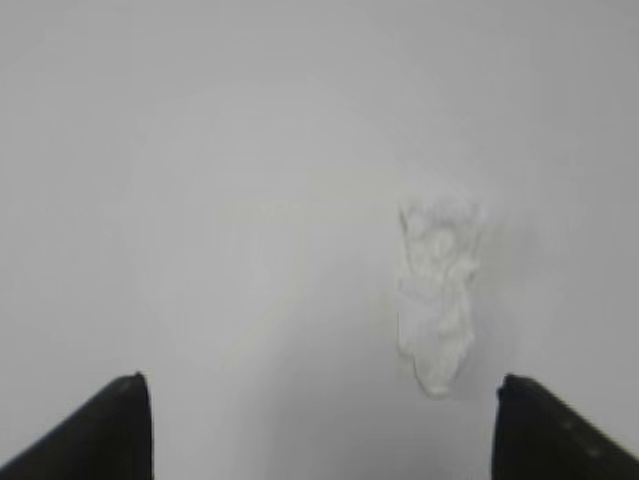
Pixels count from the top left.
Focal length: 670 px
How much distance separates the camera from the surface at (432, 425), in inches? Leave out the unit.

13.3

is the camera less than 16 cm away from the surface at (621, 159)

Nope.

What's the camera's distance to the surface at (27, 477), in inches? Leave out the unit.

3.3

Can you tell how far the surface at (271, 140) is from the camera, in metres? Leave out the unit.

0.364

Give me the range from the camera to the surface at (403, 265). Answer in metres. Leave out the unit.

0.348

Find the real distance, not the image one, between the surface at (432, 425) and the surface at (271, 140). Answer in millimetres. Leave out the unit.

171

